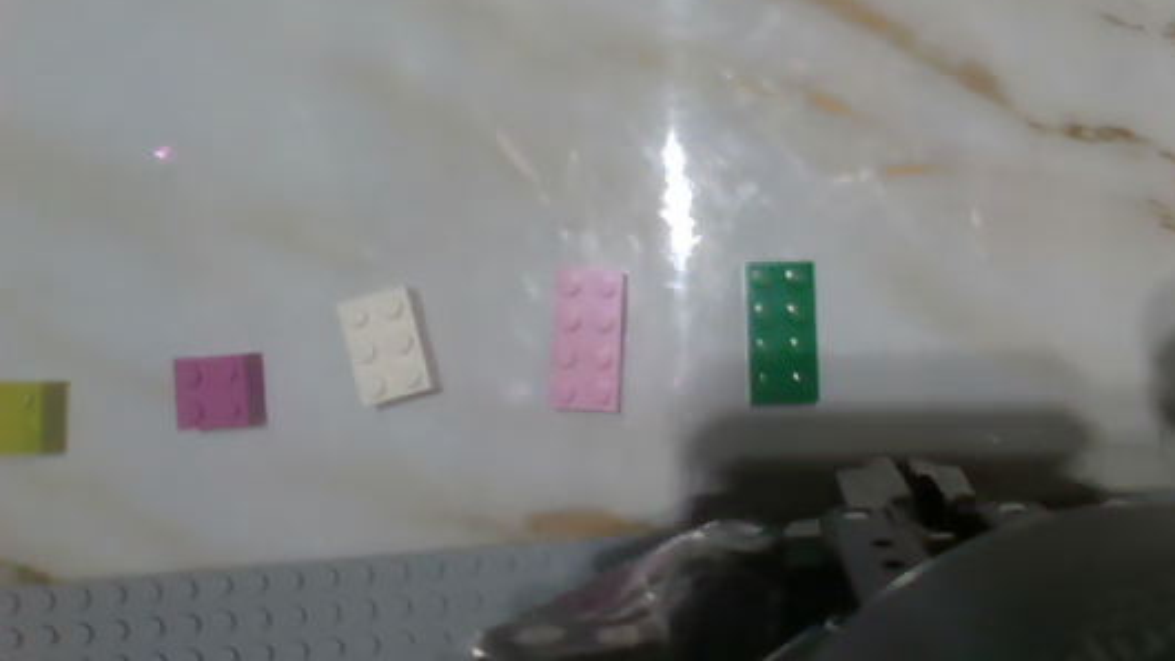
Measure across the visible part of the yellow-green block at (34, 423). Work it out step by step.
Actual size ≈ 1.6 cm
Opposite edges: (34, 382), (34, 455)
Size in pixels = 455 − 382 = 73 px
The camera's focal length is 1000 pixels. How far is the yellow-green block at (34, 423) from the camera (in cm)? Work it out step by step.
Distance from the camera = focal length × actual size ÷ size in pixels = 1000 × 1.6 ÷ 73 = 21.9 cm
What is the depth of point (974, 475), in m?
0.23
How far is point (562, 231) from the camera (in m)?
0.23
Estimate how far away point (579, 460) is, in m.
0.23
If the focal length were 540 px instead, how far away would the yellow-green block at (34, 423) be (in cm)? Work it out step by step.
Distance from the camera = focal length × actual size ÷ size in pixels = 540 × 1.6 ÷ 73 = 11.8 cm
